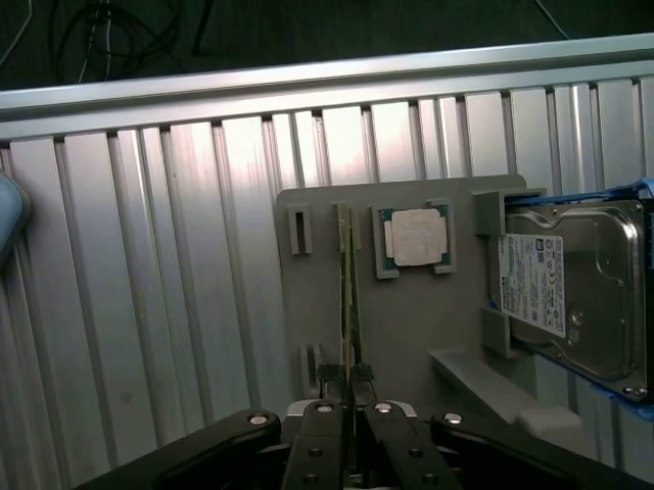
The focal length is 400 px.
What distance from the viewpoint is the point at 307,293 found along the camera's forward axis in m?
0.319

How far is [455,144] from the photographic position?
332 millimetres

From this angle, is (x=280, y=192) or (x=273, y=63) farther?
(x=273, y=63)

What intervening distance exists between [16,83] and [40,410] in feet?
3.817

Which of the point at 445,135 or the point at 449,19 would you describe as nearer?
the point at 445,135

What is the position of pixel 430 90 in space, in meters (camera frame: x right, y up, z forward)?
(0.086, 0.131, 0.329)

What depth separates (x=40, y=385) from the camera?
314mm

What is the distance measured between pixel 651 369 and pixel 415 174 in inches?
7.93

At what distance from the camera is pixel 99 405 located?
1.045 ft

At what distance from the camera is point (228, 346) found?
0.325 metres

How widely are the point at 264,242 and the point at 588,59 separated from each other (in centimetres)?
31.8

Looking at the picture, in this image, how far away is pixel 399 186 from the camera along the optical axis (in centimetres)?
32.1

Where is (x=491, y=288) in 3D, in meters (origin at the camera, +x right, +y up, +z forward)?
(0.133, -0.031, 0.324)

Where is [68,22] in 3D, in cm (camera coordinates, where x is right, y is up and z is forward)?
(-70.4, 62.3, 109.0)

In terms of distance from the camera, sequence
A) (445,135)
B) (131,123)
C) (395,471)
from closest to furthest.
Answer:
(395,471) < (131,123) < (445,135)

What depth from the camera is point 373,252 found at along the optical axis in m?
0.317

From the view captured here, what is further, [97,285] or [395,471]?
[97,285]

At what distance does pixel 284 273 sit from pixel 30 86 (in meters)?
1.206

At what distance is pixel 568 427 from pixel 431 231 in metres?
0.158

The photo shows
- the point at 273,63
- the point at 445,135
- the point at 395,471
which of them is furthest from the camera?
the point at 273,63

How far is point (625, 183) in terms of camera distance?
352 mm

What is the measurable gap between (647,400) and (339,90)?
11.03 inches

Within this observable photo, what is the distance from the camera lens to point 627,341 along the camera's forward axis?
0.194m
